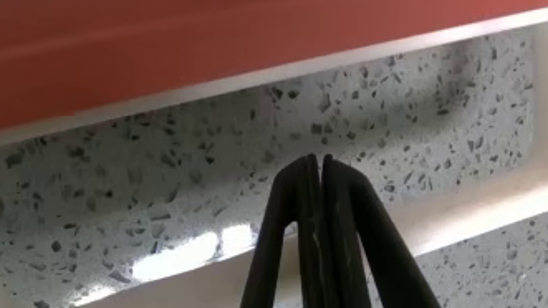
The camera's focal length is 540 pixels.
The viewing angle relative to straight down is 22°.
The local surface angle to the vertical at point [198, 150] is 90°.
